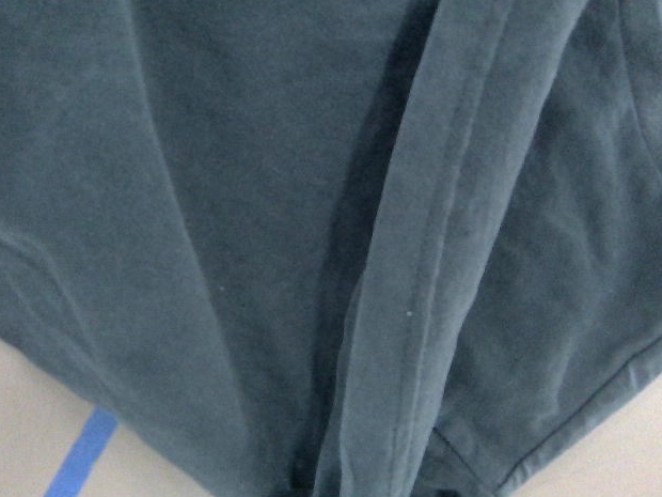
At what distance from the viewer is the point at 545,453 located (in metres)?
0.181

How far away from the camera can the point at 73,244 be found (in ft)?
0.467

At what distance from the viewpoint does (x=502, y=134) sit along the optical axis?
5.98 inches

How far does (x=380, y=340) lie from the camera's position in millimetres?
155

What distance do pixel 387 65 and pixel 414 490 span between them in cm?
14.9

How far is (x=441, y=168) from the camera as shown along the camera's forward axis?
15.1 cm

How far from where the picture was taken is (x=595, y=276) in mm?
180

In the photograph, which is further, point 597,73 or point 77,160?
point 597,73

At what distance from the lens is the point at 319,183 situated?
16.7 centimetres

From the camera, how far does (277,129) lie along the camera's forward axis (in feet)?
0.538

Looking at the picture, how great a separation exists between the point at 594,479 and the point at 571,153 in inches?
4.90

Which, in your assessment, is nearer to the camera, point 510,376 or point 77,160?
point 77,160

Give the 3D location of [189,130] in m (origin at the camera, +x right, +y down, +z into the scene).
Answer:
(-0.046, -0.038, 0.160)

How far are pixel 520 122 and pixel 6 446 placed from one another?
20.0 cm

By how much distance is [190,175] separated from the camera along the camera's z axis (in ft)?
0.528

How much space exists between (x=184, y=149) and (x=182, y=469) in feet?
0.339

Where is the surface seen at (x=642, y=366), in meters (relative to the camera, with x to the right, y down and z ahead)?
(0.117, 0.044, 0.184)

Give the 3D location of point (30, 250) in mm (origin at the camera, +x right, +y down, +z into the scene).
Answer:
(-88, 1, 144)

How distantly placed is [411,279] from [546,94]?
0.074m

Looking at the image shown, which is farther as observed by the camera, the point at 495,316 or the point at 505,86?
the point at 495,316

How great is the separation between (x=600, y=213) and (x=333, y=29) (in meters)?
0.115
